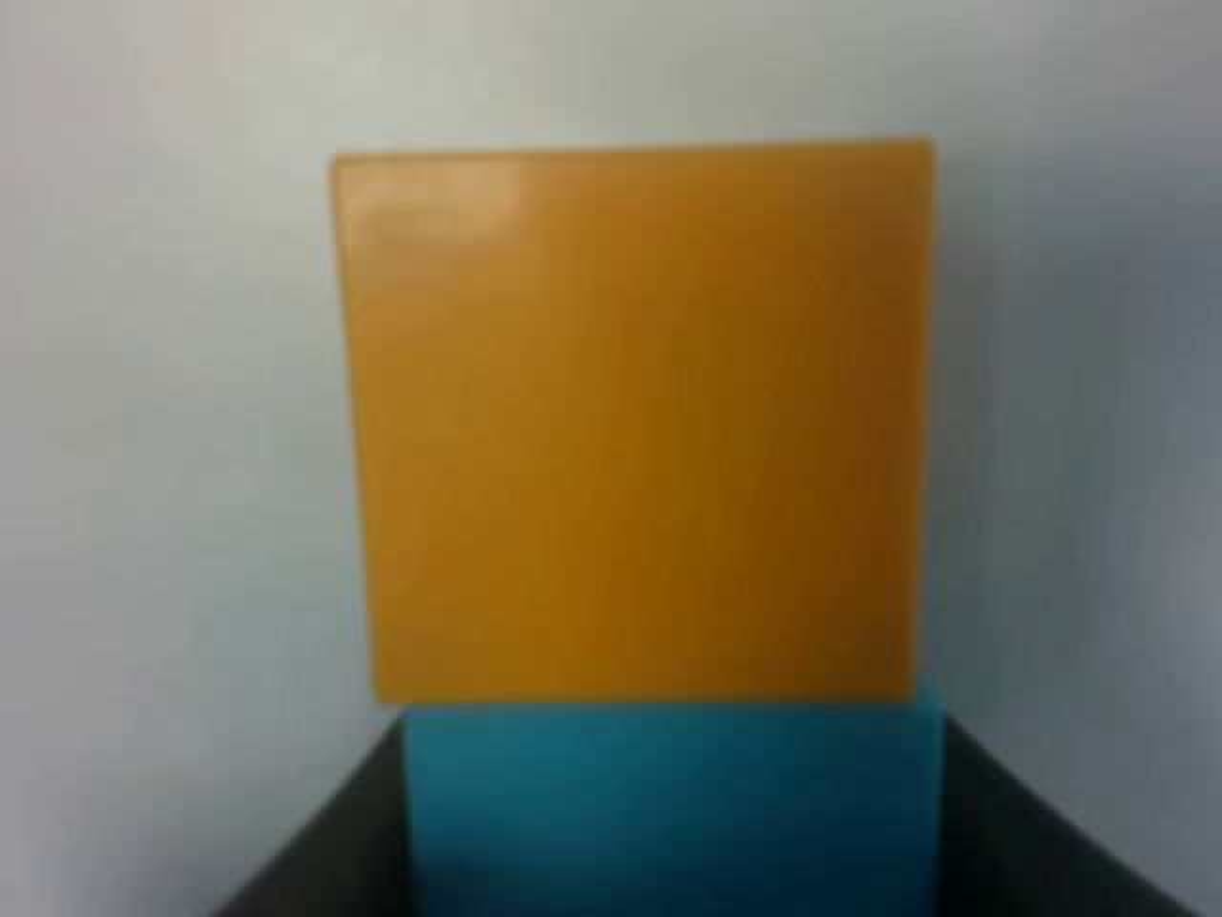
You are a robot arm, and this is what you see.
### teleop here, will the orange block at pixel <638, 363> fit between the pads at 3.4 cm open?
no

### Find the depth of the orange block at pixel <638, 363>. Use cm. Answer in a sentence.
It's 9.1 cm away.

